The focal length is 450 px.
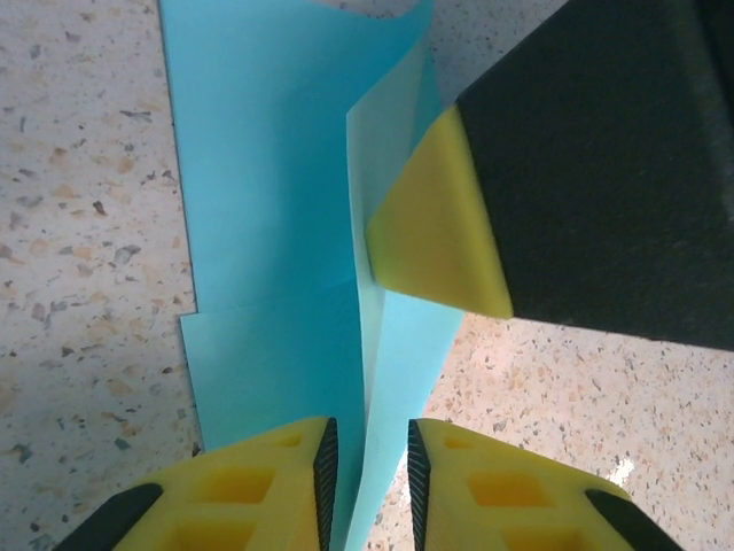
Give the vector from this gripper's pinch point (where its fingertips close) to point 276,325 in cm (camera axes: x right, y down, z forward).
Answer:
(-2.5, -2.1, 2.5)

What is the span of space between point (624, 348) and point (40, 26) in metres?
0.227

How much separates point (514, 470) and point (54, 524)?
89 mm

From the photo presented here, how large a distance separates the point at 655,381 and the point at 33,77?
246mm

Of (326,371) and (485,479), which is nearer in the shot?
(485,479)

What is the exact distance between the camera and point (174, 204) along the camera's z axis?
0.364 ft

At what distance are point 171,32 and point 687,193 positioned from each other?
126 mm

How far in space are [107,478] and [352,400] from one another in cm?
6.0

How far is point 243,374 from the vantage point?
11.1cm

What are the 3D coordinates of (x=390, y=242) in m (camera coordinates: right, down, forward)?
(0.005, -0.007, 0.099)

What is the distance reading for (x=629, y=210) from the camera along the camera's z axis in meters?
0.059

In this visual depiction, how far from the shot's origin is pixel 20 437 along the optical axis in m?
0.087

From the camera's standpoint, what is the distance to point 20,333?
0.091 m

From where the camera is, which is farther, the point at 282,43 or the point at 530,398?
the point at 530,398

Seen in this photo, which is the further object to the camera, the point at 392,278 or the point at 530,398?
the point at 530,398

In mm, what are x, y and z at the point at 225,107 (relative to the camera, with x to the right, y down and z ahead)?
(-39, -46, 123)

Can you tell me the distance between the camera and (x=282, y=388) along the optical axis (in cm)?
11.5

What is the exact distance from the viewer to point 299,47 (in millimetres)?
139

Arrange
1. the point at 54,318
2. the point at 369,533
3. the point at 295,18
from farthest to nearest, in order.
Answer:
the point at 295,18 > the point at 369,533 > the point at 54,318

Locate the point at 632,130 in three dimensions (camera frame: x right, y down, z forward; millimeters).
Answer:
(34, -18, 56)

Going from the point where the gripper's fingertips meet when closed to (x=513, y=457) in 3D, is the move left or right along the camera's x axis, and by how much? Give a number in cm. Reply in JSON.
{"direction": "right", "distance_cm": 2.2}

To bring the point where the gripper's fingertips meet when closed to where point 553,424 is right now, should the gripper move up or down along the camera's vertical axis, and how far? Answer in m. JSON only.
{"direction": "down", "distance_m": 0.020}

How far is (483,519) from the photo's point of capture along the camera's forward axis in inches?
2.23

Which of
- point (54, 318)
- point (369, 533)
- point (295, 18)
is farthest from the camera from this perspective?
point (295, 18)

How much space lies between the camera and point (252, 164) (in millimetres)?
123

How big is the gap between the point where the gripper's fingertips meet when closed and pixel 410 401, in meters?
0.041

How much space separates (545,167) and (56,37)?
0.115 metres
